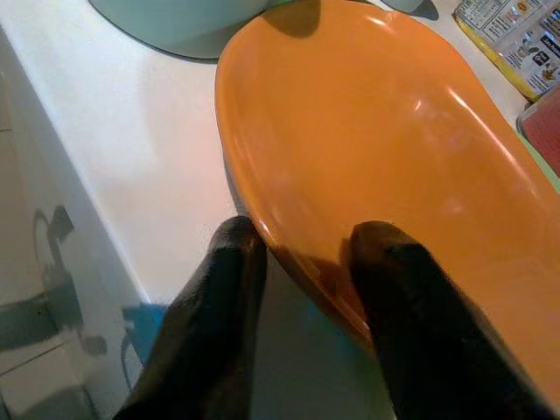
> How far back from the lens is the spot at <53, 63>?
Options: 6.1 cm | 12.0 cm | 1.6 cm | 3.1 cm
12.0 cm
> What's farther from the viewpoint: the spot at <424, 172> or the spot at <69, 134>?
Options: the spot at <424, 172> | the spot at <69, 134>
the spot at <424, 172>
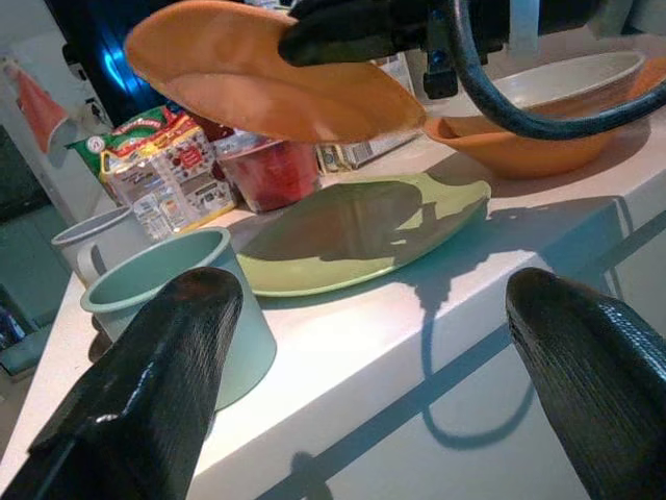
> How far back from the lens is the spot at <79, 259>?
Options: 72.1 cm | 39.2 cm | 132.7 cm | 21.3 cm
39.2 cm
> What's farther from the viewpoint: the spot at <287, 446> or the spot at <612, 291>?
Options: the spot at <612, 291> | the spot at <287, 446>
the spot at <612, 291>
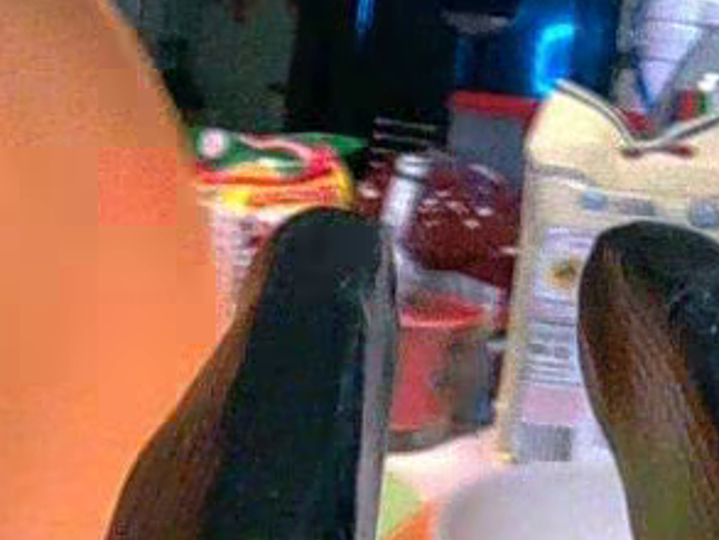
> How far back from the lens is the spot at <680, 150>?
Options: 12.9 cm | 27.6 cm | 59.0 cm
59.0 cm
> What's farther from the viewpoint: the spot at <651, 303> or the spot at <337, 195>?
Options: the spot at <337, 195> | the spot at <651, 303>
the spot at <337, 195>
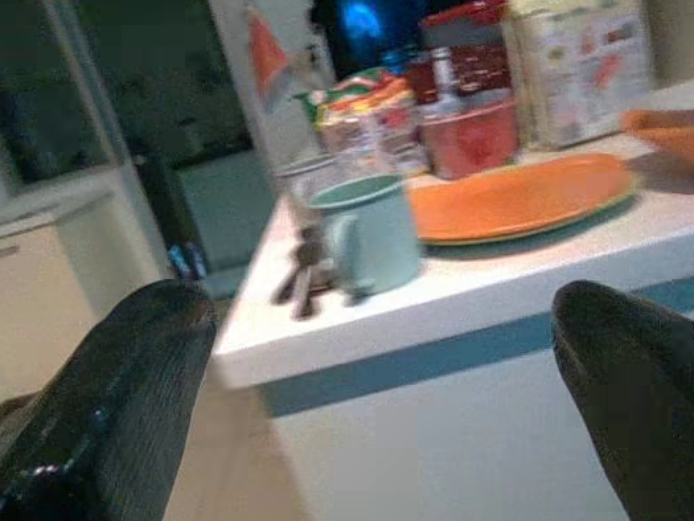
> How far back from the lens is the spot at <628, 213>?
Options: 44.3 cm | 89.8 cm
44.3 cm
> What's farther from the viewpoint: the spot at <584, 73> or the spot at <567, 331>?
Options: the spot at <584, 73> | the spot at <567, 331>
the spot at <584, 73>
